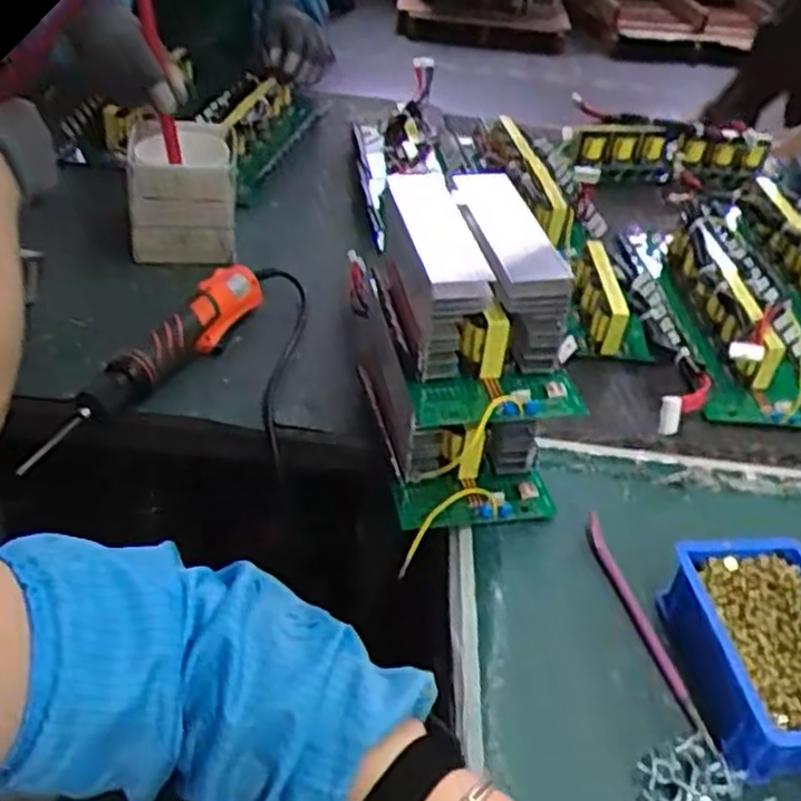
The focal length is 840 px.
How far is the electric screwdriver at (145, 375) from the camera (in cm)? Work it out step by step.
Edges: (19, 476), (253, 271)
Actual size across the view: about 26.7 cm
Size in the image = sqrt((253 - 19)^2 + (476 - 271)^2) = 311 px
Distance = focal length * actual size / size in the image = 840 * 26.7 / 311 = 72.1 cm
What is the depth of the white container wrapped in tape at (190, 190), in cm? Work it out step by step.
Edges: (180, 121), (180, 264)
Actual size across the view: about 14.7 cm
Size in the image = 264 - 121 = 143 px
Distance = focal length * actual size / size in the image = 840 * 14.7 / 143 = 86.3 cm
